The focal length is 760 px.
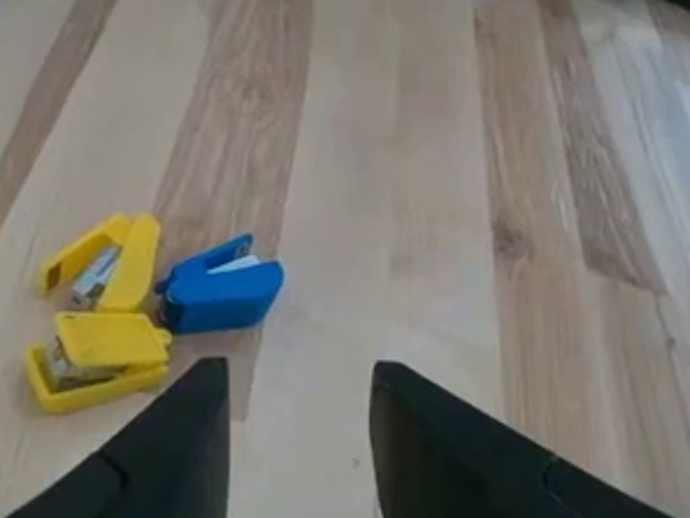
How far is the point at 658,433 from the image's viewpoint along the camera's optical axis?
0.949 ft

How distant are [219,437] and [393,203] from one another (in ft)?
0.765

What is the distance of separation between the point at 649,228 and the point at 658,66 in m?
0.160

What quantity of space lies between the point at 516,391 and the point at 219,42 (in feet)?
0.629

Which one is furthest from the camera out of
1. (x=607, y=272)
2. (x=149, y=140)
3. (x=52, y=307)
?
(x=607, y=272)

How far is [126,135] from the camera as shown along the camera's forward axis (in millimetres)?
275

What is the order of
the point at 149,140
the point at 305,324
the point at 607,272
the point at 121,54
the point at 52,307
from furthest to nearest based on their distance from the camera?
the point at 607,272
the point at 121,54
the point at 149,140
the point at 305,324
the point at 52,307

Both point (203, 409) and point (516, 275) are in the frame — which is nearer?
point (203, 409)

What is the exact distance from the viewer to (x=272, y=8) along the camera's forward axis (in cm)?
36.6

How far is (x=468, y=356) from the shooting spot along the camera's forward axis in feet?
0.902

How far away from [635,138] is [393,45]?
13.6 cm

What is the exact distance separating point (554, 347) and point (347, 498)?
113 mm

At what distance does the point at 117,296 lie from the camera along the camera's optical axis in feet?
0.695

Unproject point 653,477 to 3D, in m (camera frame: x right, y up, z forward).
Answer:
(0.103, -0.075, 0.275)

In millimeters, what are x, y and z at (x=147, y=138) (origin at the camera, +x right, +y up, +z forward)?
(-75, 46, 278)

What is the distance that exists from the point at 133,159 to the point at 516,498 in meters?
0.227

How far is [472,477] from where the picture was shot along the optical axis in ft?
0.242

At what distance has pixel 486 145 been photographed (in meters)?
0.362

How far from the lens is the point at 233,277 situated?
9.13 inches

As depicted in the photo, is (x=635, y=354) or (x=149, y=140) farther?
(x=635, y=354)

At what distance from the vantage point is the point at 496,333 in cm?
28.8

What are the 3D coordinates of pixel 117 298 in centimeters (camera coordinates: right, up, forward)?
(-6.6, -1.1, 21.1)

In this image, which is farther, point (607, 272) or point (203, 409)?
point (607, 272)
